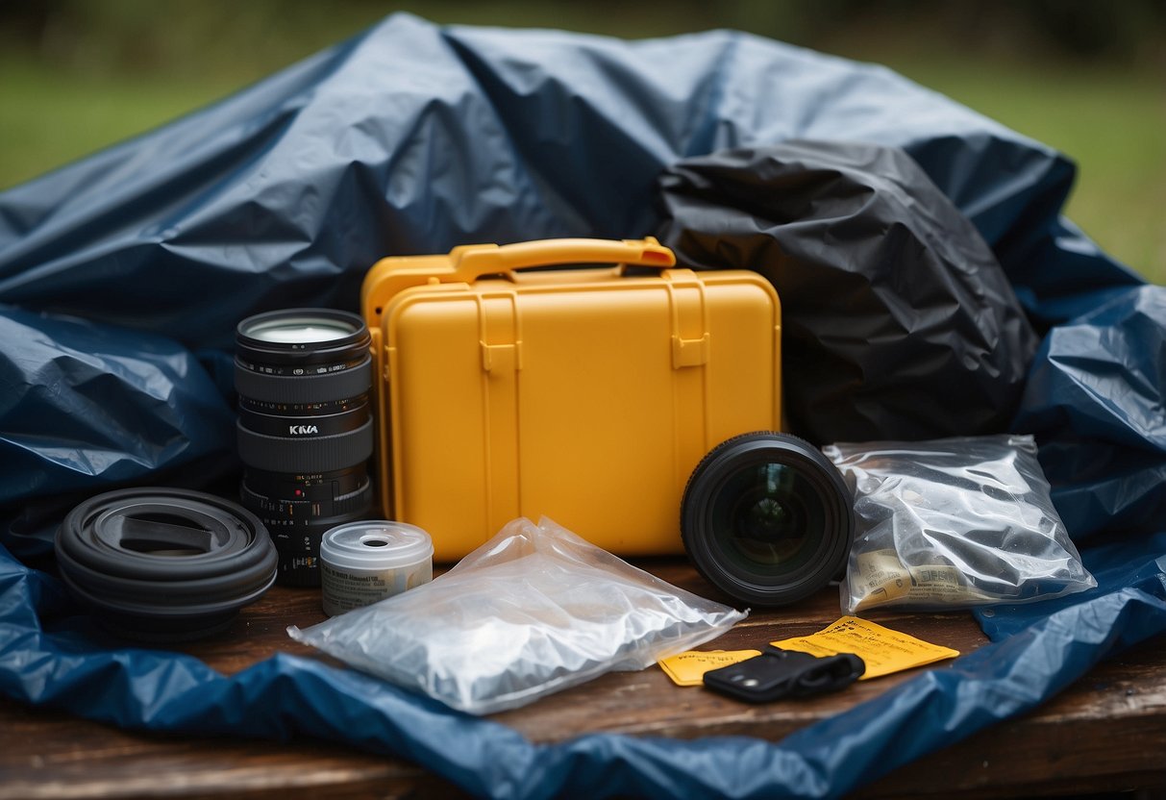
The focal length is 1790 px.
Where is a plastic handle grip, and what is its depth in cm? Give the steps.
Location: (559, 256)
Edges: (458, 261), (669, 251)
Apparent size = √((669 − 458)² + (261 − 251)²) = 211 px
Physical size ≈ 13.5 cm
Depth = focal length × physical size ÷ apparent size = 1790 × 13.5 ÷ 211 = 114.5 cm
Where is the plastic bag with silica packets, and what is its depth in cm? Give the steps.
Location: (523, 623)
Edges: (291, 637), (746, 612)
Apparent size = √((746 − 291)² + (637 − 612)²) = 456 px
Physical size ≈ 25.7 cm
Depth = focal length × physical size ÷ apparent size = 1790 × 25.7 ÷ 456 = 100.9 cm
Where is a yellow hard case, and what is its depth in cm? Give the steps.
Location: (561, 385)
Edges: (379, 406), (778, 361)
Apparent size = √((778 − 379)² + (406 − 361)²) = 402 px
Physical size ≈ 24.9 cm
Depth = focal length × physical size ÷ apparent size = 1790 × 24.9 ÷ 402 = 110.9 cm
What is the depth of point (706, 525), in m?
1.070
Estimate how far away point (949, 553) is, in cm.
106.6
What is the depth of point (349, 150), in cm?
118.7
